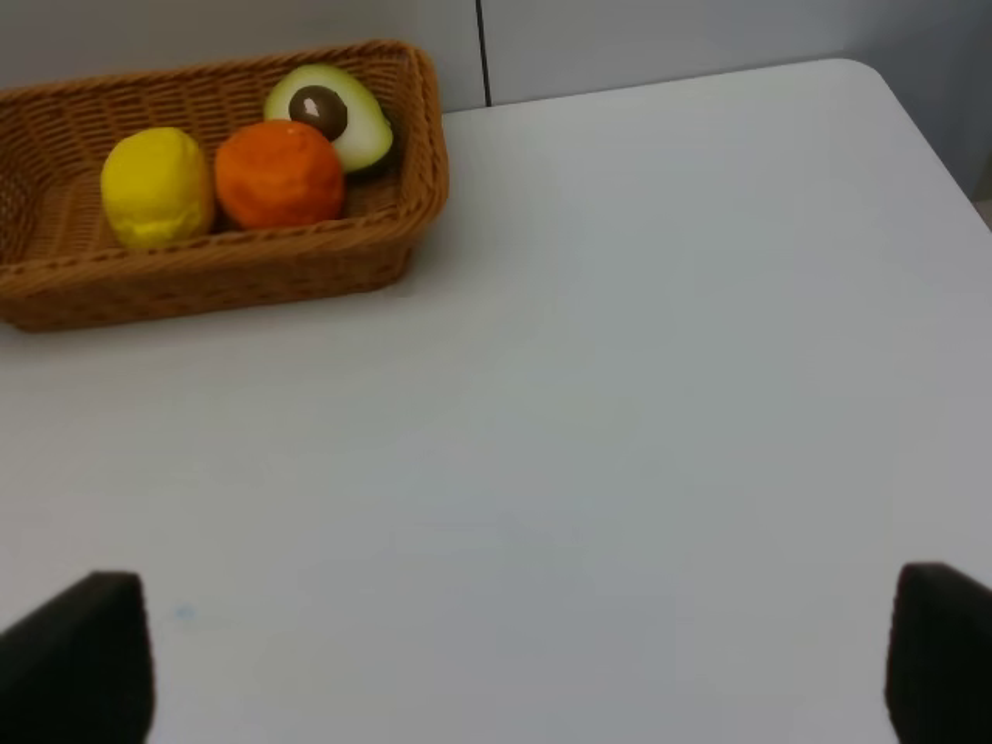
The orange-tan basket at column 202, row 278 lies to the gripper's left.
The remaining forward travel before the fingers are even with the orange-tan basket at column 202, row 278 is 0.394 m.
